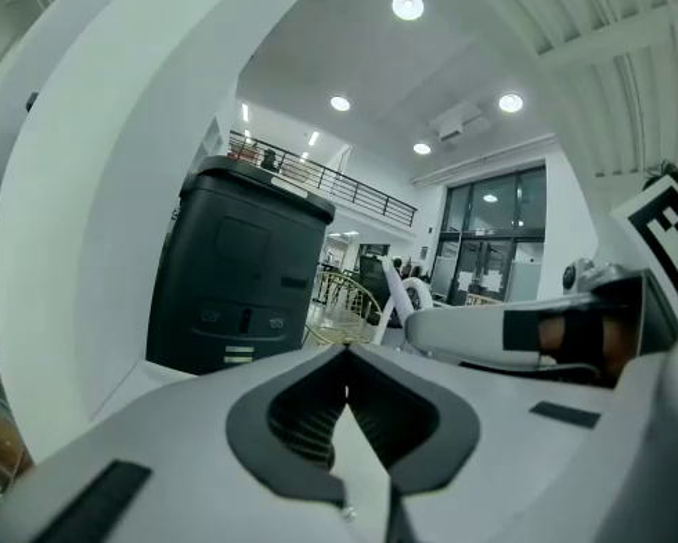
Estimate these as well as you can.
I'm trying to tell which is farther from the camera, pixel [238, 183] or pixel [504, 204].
pixel [504, 204]

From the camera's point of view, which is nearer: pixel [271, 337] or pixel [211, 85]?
pixel [211, 85]

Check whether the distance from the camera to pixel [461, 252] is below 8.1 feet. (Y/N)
N

